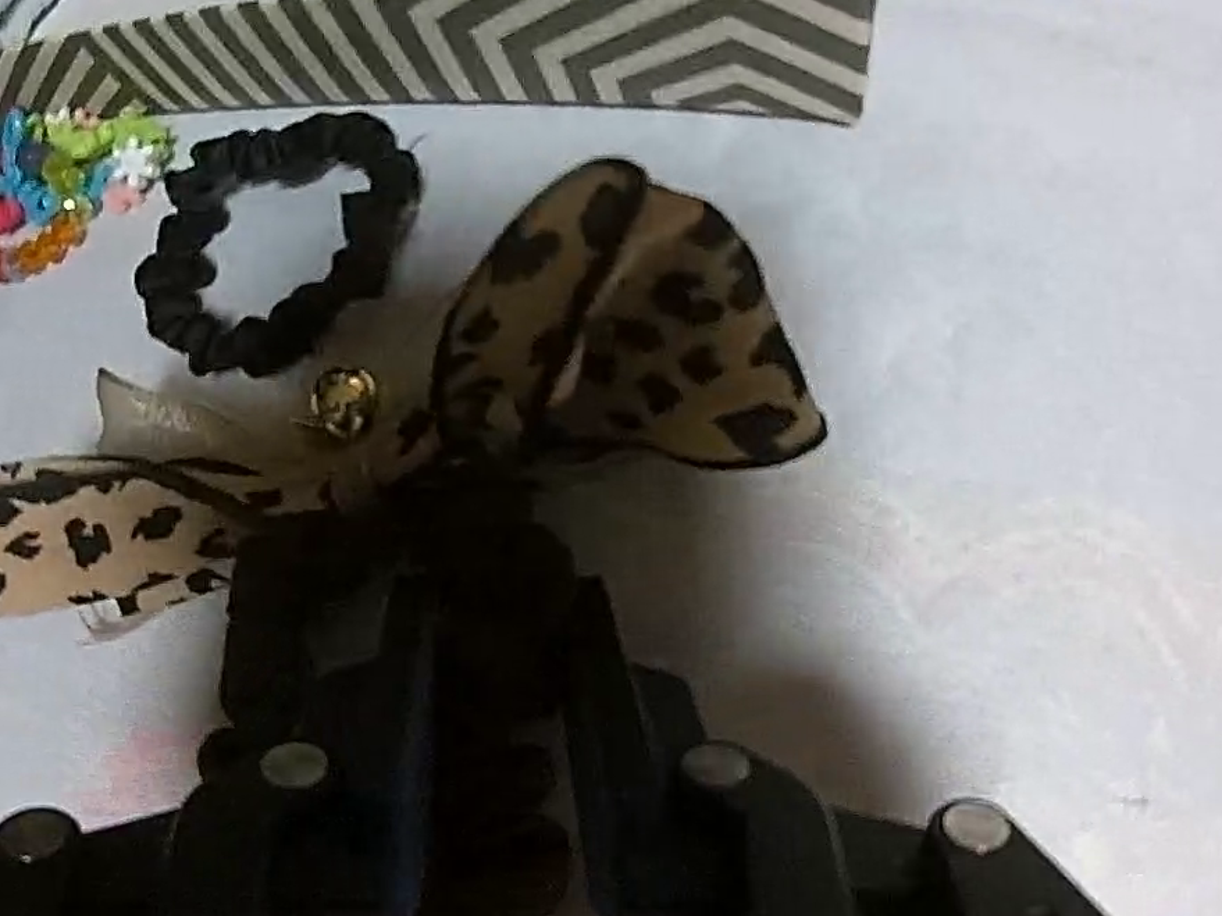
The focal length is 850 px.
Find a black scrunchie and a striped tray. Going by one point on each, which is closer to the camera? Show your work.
Black scrunchie: at (305, 150), depth: about 18.0 cm
Striped tray: at (776, 45), depth: about 13.6 cm
Compare the depths: 13.6 < 18.0
Closer: striped tray
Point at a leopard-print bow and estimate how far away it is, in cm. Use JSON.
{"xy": [613, 320], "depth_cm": 10.3}
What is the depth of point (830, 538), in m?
0.12
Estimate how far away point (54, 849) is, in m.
0.06
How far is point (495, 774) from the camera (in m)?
0.11
